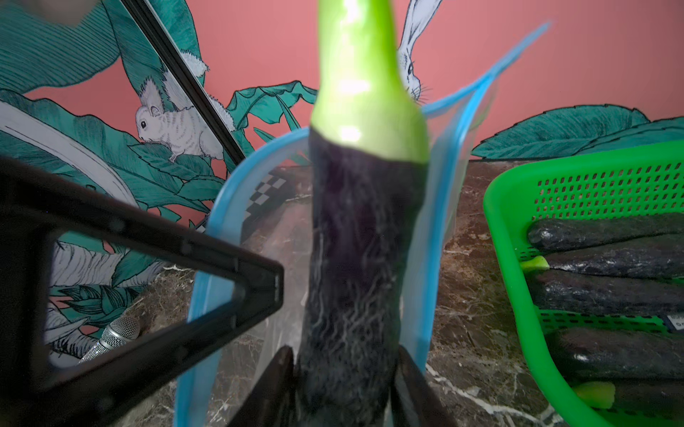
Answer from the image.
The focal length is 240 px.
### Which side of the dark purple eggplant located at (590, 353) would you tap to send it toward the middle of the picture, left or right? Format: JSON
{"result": "right"}

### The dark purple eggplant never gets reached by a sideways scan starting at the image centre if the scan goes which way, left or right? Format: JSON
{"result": "left"}

